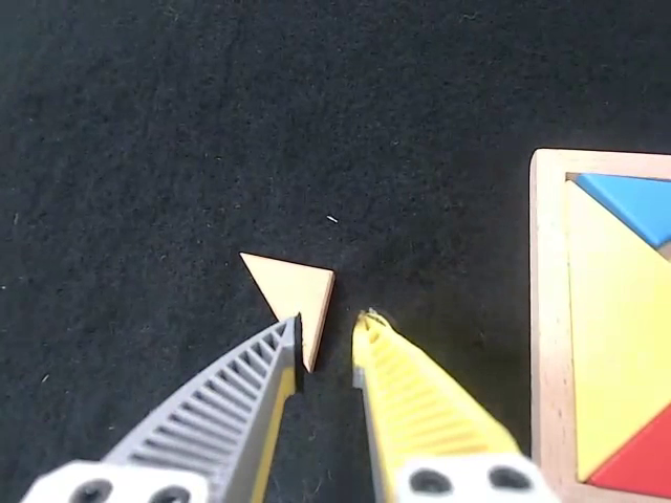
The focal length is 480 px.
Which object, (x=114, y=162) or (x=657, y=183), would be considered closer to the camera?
(x=657, y=183)

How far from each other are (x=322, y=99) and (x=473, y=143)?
0.064 metres

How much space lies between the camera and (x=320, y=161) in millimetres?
188

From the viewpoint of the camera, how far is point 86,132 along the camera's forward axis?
21.2 centimetres

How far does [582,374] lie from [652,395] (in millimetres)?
19

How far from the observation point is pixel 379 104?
7.63 inches

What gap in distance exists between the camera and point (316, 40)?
0.211 meters

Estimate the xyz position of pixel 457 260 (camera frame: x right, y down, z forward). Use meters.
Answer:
(0.046, 0.005, 0.165)

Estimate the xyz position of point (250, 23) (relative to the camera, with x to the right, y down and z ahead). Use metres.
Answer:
(-0.034, -0.102, 0.221)

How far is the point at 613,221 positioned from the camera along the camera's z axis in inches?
6.24

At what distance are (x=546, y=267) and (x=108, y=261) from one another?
0.523 feet

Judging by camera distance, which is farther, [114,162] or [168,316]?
[114,162]

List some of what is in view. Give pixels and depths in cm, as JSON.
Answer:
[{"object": "plain wooden triangle", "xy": [291, 288], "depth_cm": 16.4}]

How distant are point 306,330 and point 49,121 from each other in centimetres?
15.7

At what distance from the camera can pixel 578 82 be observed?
0.600ft

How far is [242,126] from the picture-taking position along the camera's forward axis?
0.657ft

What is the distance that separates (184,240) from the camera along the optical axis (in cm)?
18.4

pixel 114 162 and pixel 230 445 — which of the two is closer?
pixel 230 445
